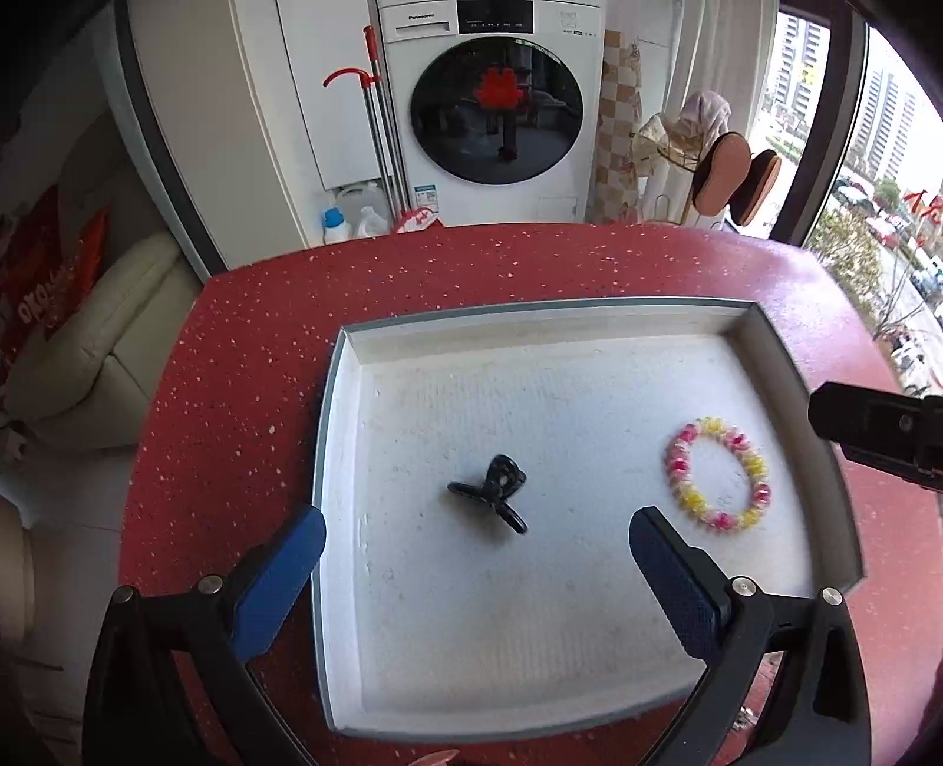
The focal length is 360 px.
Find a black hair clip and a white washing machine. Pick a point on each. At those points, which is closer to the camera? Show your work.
Black hair clip: pixel (491, 492), depth ~ 16.1 cm
White washing machine: pixel (501, 112), depth ~ 76.9 cm
Comparison: 16.1 < 76.9
Closer to the camera: black hair clip
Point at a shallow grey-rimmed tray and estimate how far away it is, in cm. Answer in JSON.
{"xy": [327, 413], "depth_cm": 17.1}
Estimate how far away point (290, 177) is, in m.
0.671
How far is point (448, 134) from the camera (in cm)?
82.3
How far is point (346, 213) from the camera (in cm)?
95.6
